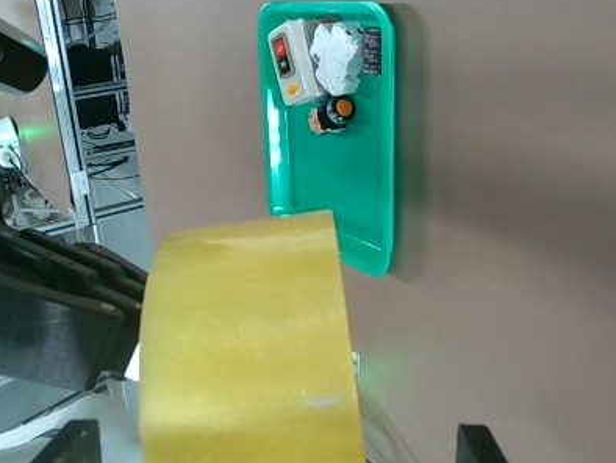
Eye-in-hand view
### Is the spot at (491, 121) nearer the camera than the spot at (196, 43) is?
Yes

### What distance is the spot at (527, 207) from the camera at? Answer in a sentence.
The camera is 59.6 centimetres from the spot at (527, 207).

### Of the two, the spot at (522, 451) and the spot at (57, 358), which one is farther back? Answer in a sentence.
That's the spot at (522, 451).

### Distance of the spot at (466, 459) from the lens? Answer in a sentence.
It's roughly 13.6 centimetres from the lens.

### depth from camera for the spot at (347, 17)
Tell me briefly.
69.8 centimetres from the camera.

